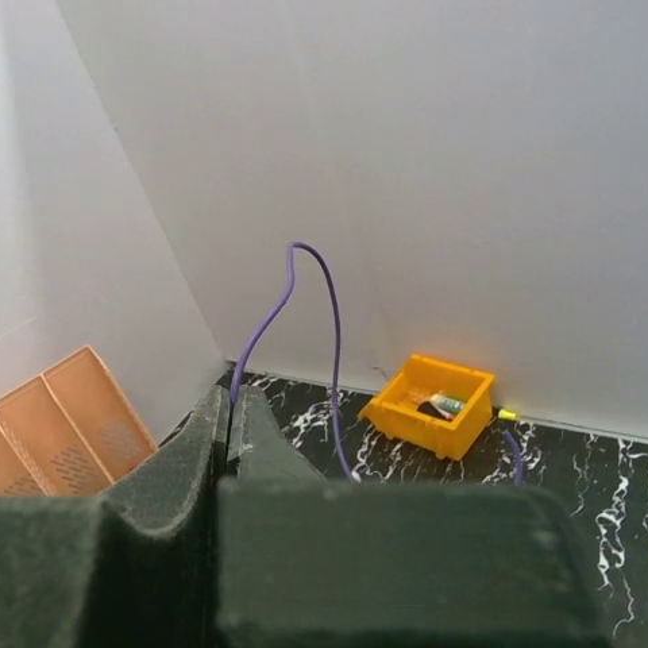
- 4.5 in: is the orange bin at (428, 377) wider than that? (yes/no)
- yes
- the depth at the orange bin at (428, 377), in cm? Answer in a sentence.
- The orange bin at (428, 377) appears at a camera distance of 92.3 cm.
